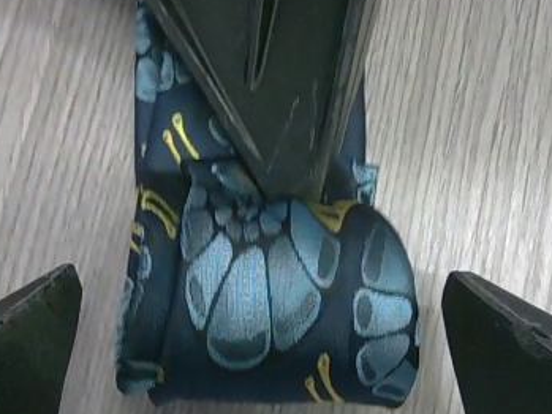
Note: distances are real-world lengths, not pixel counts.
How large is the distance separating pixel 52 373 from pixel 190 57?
7.7cm

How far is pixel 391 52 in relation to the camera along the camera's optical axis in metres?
0.180

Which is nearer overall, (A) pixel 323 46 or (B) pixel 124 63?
(A) pixel 323 46

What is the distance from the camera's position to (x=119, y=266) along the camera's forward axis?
17.2cm

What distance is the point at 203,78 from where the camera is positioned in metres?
0.148

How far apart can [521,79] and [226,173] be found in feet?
0.296

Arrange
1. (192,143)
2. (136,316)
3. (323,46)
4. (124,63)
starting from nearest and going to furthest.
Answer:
(136,316) < (323,46) < (192,143) < (124,63)

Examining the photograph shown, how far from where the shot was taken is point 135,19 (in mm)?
184

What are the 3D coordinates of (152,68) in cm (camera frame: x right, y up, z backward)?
(-3.3, 3.7, -16.6)

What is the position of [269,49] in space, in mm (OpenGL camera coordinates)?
(-1, 36, -143)

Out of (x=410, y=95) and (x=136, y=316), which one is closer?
(x=136, y=316)

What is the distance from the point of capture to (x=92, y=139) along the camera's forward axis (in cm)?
17.9

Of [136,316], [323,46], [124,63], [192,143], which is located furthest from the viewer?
[124,63]

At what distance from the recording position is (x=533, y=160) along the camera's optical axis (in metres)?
0.173

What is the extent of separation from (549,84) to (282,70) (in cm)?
8.4

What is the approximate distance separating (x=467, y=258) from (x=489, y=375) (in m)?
0.053

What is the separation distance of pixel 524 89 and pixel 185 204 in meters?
0.109

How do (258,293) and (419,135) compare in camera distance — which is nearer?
(258,293)

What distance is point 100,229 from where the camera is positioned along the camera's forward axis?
17.4cm

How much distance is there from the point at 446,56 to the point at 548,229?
0.057m

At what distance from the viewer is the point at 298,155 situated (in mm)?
148

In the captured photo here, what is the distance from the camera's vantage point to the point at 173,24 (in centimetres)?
14.4

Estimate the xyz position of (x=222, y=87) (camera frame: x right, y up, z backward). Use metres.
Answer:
(-0.013, 0.029, -0.148)
